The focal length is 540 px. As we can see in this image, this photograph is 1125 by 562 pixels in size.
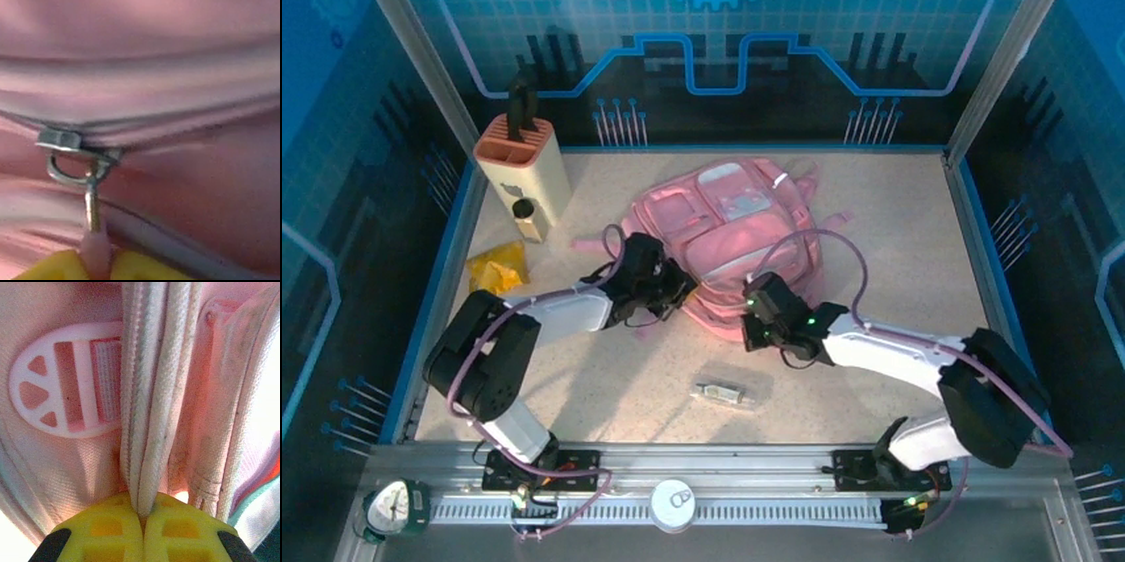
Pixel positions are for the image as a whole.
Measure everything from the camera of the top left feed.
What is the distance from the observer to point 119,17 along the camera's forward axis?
3.69 inches

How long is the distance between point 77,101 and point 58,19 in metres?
0.015

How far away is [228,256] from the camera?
10.4cm

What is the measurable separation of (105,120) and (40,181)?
0.021 metres

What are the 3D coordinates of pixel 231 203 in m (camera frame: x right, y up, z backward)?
(0.016, -0.011, -0.100)

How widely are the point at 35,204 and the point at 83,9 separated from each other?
39mm

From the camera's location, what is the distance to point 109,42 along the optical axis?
0.095 m

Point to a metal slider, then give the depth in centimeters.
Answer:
[65,144], 10.0 centimeters

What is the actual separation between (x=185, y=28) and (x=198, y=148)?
22mm

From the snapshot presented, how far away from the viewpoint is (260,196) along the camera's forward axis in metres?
0.098

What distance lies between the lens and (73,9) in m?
0.095

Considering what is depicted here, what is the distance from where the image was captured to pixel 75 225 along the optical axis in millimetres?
105

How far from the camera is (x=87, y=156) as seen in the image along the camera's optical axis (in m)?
0.101

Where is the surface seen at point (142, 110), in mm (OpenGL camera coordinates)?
(0, 5, -96)

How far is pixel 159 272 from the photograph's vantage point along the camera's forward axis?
0.278 feet
